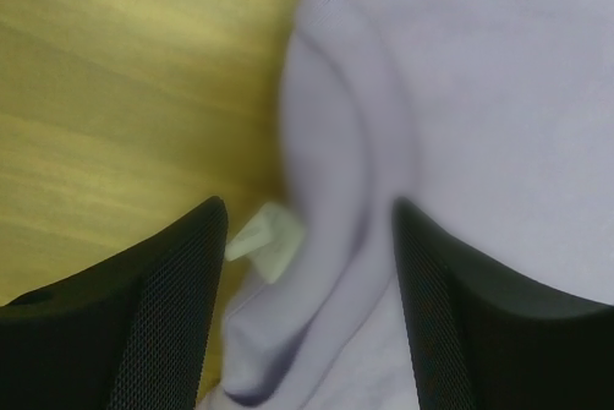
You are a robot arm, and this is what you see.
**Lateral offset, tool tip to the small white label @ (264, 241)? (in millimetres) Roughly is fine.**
left by 19 millimetres

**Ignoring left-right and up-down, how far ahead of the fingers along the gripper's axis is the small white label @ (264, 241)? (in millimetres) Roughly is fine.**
about 10 millimetres

